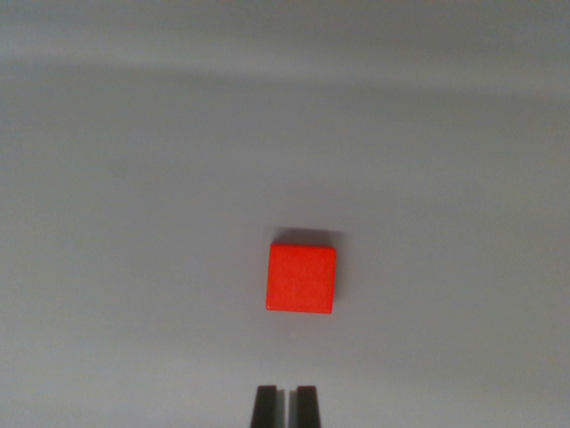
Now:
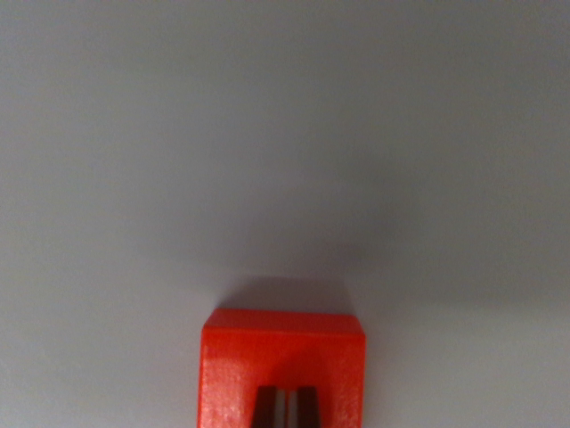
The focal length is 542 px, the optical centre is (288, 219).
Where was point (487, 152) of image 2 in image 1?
[386, 181]
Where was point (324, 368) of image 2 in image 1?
[318, 267]
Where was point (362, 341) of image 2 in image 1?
[333, 256]
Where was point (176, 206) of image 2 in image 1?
[255, 202]
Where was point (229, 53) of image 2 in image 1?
[279, 138]
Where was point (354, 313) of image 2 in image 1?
[330, 249]
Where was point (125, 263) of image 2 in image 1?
[232, 226]
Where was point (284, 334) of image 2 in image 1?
[302, 253]
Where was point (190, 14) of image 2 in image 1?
[263, 122]
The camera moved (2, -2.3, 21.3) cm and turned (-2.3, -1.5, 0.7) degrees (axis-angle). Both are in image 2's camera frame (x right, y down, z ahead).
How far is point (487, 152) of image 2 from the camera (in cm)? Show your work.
Same point in image 1: (386, 181)
Lens distortion: small
With the camera's turn undone = (386, 181) rotated by (2.3, 1.5, -0.7) degrees = (401, 158)
Disparity in x = 401 - 487 = -86 px
Pixels from centre = 401 - 288 = 113 px
Depth = (focal length * move right - pixels from centre * move ahead) / disparity = (542 * 2 - 113 * 21.3) / (-86) = (1084 - 2406.9) / (-86) = -1322.9 / (-86) = 15.4 cm
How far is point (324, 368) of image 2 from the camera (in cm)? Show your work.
Same point in image 1: (318, 267)
Lens distortion: small
With the camera's turn undone = (318, 267) rotated by (2.3, 1.5, -0.7) degrees = (333, 245)
Disparity in y = 245 - 368 = -123 px
Pixels from centre = 245 - 219 = 26 px
Depth = (focal length * move down - pixels from centre * move ahead) / disparity = (542 * (-2.3) - 26 * 21.3) / (-123) = (-1246.6 - 553.8) / (-123) = -1800.4 / (-123) = 14.6 cm
